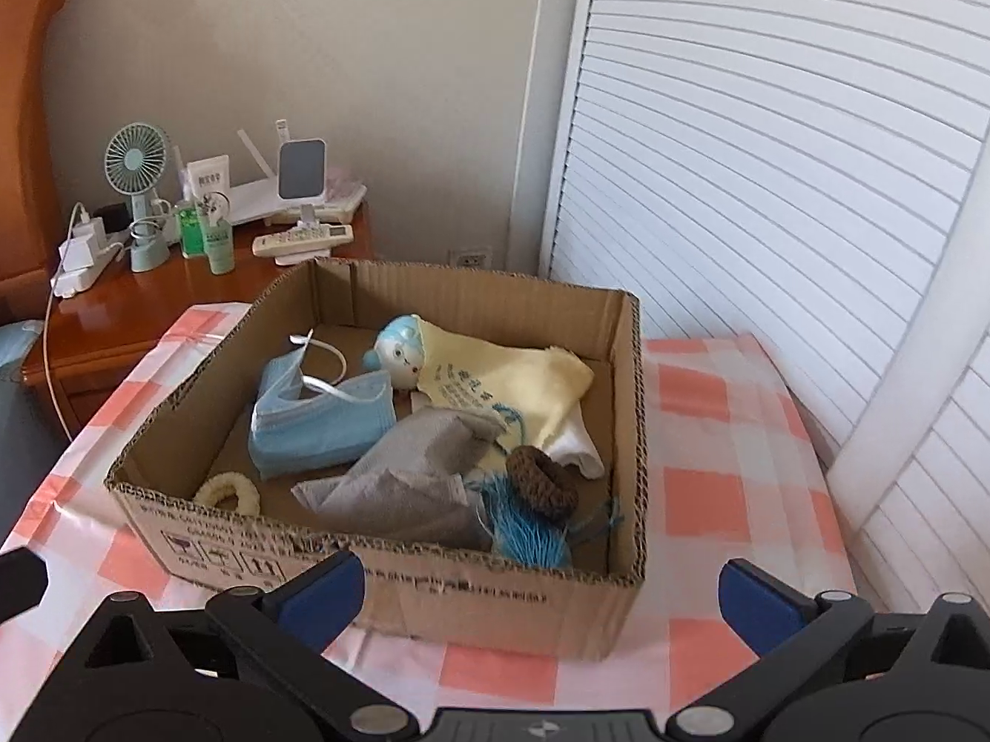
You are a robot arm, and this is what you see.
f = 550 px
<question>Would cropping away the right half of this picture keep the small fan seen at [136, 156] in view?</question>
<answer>yes</answer>
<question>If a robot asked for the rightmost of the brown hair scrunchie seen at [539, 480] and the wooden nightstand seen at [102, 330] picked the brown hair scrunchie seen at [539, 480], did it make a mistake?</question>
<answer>no</answer>
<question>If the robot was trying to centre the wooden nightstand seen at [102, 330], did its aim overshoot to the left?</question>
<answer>no</answer>
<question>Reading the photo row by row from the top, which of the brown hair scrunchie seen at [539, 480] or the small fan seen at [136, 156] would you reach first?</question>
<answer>the small fan</answer>
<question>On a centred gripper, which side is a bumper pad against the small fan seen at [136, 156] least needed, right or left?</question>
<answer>right</answer>
